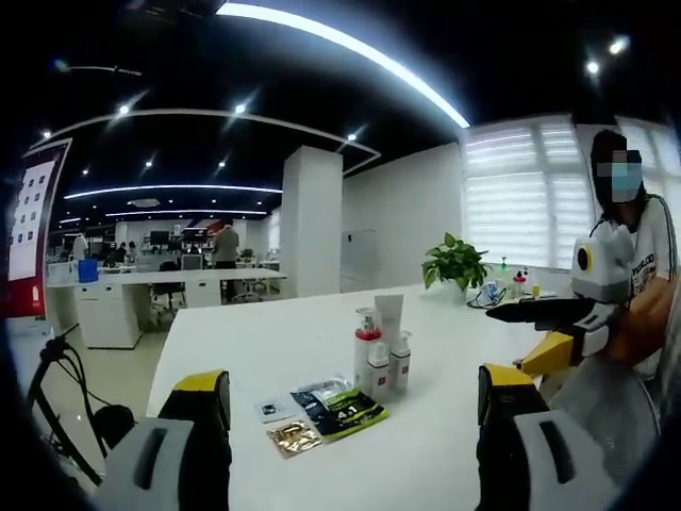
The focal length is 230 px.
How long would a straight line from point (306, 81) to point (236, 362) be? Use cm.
257.6 cm
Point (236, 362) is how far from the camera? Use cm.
46.3 cm
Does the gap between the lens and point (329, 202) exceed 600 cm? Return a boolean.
false
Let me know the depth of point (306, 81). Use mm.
1736 mm
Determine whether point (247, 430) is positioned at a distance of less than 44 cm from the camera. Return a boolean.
true
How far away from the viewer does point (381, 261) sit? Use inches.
140.0 in
